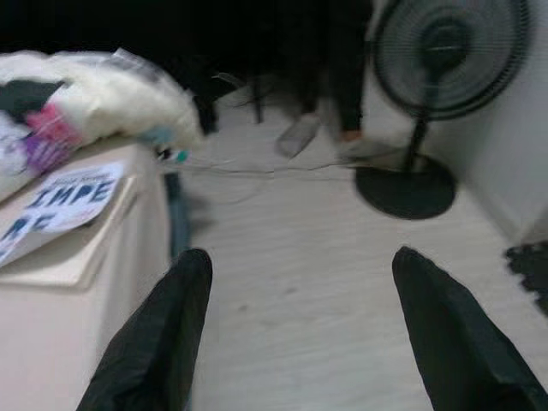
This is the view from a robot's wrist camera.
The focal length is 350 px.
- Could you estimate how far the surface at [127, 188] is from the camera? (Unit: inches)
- about 20.7 inches
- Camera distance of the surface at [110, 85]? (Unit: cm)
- about 58.1 centimetres
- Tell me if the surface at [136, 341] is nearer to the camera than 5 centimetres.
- no
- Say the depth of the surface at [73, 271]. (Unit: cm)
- about 42.4 centimetres
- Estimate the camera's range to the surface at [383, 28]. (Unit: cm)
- about 81.3 centimetres
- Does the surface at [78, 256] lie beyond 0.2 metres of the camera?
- yes
